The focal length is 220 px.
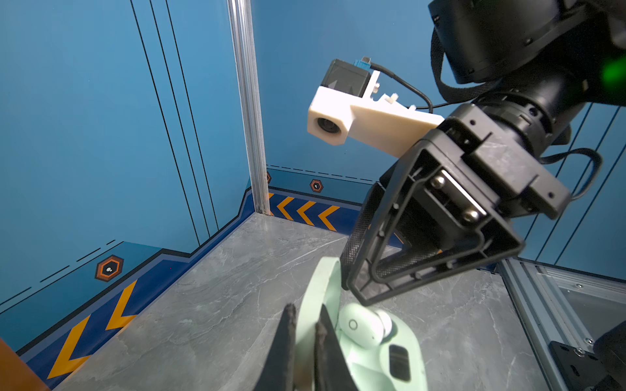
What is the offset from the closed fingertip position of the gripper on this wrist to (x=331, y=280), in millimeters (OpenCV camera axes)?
(13, -11, 11)

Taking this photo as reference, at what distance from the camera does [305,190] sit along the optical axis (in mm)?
744

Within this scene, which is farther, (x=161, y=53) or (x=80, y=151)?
(x=161, y=53)

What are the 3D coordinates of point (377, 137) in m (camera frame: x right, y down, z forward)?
(0.053, -0.037, 0.161)

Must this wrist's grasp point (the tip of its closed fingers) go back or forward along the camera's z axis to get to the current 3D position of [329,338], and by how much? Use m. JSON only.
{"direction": "back", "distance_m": 0.022}

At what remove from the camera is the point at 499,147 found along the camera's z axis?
0.108m

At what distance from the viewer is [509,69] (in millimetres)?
138

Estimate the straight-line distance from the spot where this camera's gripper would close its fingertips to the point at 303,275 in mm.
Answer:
461

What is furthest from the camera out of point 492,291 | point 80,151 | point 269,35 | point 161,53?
point 269,35

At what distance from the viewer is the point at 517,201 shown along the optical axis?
11.1 centimetres

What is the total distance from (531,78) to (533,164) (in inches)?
3.17

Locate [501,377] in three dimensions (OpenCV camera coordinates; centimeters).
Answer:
(31.3, 27.6, 34.9)

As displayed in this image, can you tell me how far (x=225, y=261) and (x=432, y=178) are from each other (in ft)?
1.872

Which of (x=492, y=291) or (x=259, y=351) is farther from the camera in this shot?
(x=492, y=291)

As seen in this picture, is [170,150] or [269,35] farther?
[269,35]

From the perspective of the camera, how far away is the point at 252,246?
62.7 centimetres

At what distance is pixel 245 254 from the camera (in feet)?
1.967

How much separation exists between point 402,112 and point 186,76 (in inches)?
20.81

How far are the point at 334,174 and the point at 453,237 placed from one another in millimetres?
565

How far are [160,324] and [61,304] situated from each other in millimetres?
155

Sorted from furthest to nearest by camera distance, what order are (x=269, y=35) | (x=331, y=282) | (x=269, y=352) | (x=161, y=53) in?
(x=269, y=35), (x=161, y=53), (x=331, y=282), (x=269, y=352)

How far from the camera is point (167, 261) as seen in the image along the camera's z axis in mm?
526

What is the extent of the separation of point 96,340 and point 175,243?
8.10 inches

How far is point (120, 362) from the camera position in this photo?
37.8cm

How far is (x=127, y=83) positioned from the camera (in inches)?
15.68

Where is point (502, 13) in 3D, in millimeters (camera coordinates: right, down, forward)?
(114, -96, 126)

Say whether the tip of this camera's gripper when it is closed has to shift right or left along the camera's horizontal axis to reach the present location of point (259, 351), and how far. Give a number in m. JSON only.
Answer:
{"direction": "left", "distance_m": 0.081}
